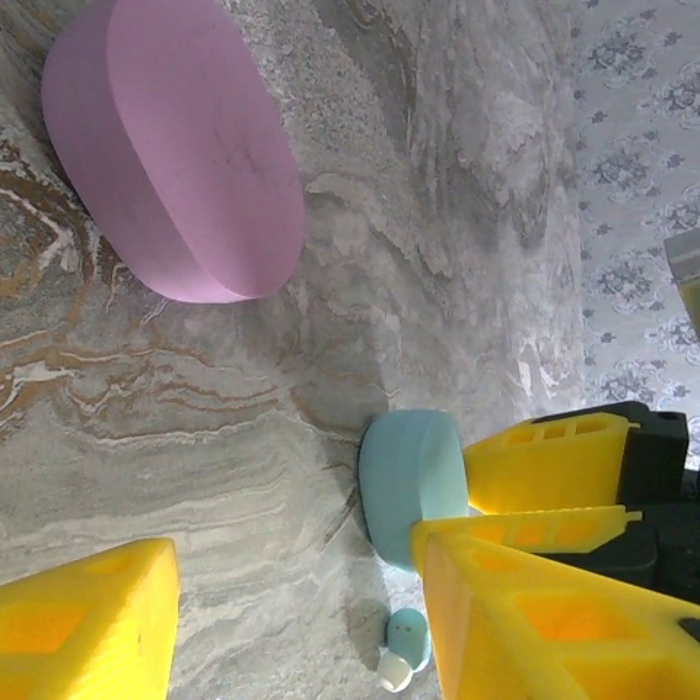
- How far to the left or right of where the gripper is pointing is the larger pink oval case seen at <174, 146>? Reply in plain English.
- Close to 2.1 cm to the left.
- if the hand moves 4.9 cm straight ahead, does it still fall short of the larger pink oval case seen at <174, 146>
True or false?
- False
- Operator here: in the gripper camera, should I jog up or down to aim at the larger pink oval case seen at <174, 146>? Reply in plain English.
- Up, in its own frame.
